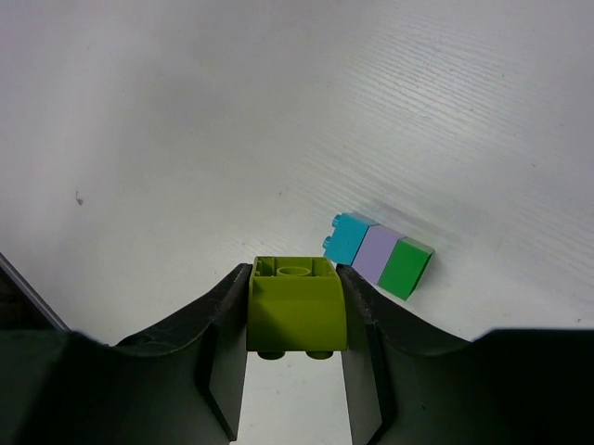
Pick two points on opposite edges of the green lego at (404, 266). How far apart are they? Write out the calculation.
True size: about 2.0 cm
Edge pixels: (389, 259), (421, 275)
Size in the image = sqrt((421 - 389)^2 + (275 - 259)^2) = 36 px
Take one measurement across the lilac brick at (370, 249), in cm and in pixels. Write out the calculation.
True size: about 1.8 cm
Edge pixels: (361, 244), (387, 259)
Size in the image = sqrt((387 - 361)^2 + (259 - 244)^2) = 30 px
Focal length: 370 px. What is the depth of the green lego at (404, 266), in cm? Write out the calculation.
Depth = focal length * true size / size in the image = 370 * 2.0 / 36 = 20.6 cm
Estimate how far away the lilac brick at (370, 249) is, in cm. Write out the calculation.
Depth = focal length * true size / size in the image = 370 * 1.8 / 30 = 22.2 cm
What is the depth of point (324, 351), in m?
0.112
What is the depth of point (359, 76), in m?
0.255
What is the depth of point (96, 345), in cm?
4.1
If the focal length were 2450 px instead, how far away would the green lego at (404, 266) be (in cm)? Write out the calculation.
Depth = focal length * true size / size in the image = 2450 * 2.0 / 36 = 136.1 cm
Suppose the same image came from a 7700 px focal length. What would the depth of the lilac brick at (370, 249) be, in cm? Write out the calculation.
Depth = focal length * true size / size in the image = 7700 * 1.8 / 30 = 462.0 cm
